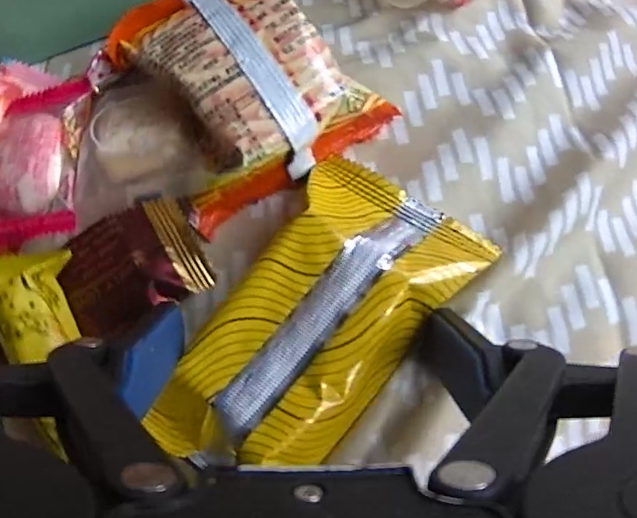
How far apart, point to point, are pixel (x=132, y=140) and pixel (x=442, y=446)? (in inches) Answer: About 5.6 inches.
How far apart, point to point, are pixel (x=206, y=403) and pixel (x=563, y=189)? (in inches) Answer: About 5.3 inches.
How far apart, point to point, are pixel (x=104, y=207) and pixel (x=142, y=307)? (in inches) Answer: About 1.4 inches.
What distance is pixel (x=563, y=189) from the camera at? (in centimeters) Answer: Looks like 17.5 centimeters.
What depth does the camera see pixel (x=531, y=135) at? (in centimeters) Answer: Looks like 19.0 centimeters.
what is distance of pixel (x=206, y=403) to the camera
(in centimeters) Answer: Maybe 14.2 centimeters.
